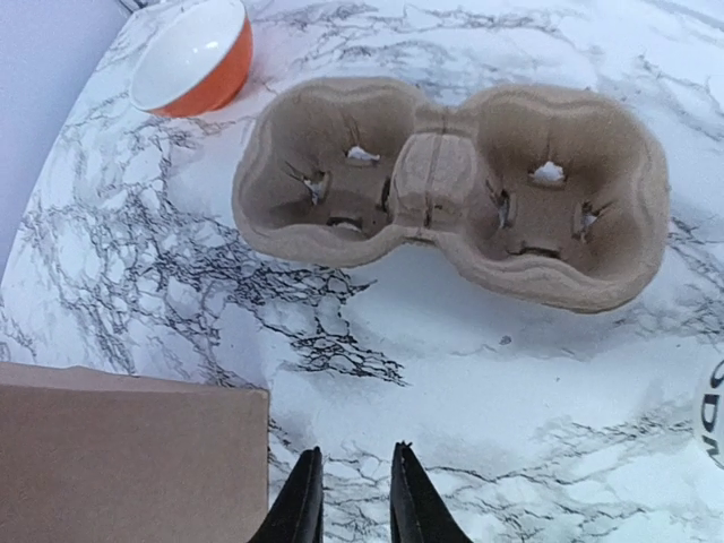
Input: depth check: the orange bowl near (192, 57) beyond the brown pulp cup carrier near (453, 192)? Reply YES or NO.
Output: YES
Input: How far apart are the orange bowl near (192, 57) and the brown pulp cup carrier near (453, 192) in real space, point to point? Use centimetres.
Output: 27.3 centimetres
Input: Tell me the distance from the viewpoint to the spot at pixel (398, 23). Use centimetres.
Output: 25.7 centimetres
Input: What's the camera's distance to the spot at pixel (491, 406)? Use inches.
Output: 7.0 inches
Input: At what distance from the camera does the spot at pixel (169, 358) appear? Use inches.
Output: 9.9 inches
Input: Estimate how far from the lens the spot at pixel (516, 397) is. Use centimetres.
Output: 17.4 centimetres
